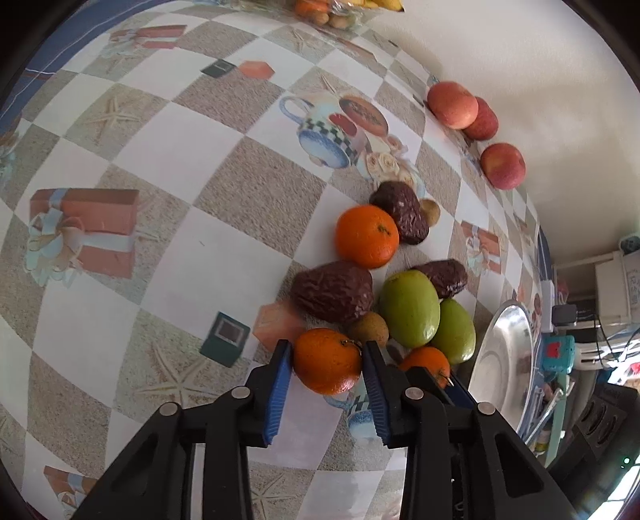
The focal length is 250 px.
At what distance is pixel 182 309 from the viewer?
108 mm

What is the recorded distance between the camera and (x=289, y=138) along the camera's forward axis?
0.149 meters

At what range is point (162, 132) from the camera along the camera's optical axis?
0.108 m

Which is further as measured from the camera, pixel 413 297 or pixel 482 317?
pixel 482 317

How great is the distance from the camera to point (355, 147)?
6.80 inches

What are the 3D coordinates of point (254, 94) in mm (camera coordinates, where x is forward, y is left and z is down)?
(138, 52, -139)

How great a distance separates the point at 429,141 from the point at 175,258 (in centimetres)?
26.0

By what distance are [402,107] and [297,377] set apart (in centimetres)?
27.7

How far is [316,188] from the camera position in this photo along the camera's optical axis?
154 millimetres

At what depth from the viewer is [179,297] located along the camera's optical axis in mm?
108

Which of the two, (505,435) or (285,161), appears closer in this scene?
(505,435)

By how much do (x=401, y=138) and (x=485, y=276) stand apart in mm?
179

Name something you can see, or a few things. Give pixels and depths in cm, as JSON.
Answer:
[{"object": "orange", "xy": [327, 360], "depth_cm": 11.2}]

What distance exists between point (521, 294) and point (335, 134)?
1.188ft

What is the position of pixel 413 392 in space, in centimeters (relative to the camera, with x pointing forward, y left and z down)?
(7.7, -3.2, 3.9)

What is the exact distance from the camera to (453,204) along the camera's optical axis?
223 mm

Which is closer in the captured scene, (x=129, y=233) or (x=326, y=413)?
(x=129, y=233)

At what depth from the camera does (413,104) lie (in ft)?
0.731
